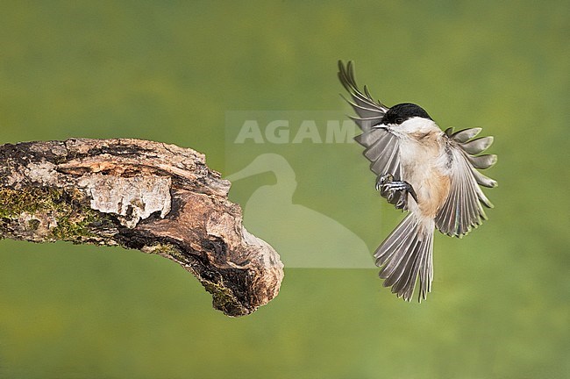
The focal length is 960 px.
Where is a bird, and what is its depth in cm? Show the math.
Pixel: (418, 182)
Edges: (352, 62), (431, 290)
Size in the image = √((431 − 352)² + (290 − 62)²) = 241 px
Actual size ≈ 14.0 cm
Depth = focal length × actual size ÷ size in the image = 960 × 14.0 ÷ 241 = 55.8 cm
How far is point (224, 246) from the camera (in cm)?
47.0
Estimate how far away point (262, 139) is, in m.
0.585
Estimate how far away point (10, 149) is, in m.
0.449
